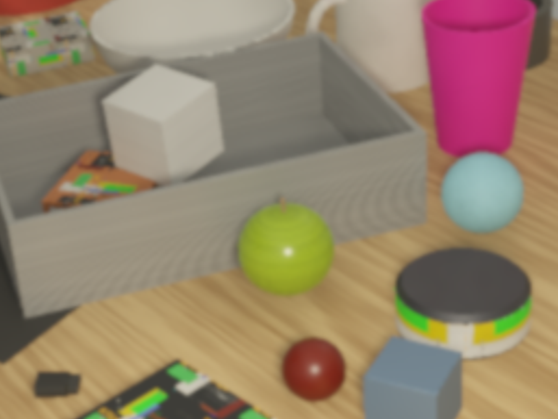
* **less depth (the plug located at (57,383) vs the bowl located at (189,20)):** the plug
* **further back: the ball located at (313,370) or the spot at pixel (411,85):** the spot at pixel (411,85)
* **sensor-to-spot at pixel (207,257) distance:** 95.3 cm
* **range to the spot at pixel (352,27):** 117.6 cm
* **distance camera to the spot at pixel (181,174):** 101.4 cm
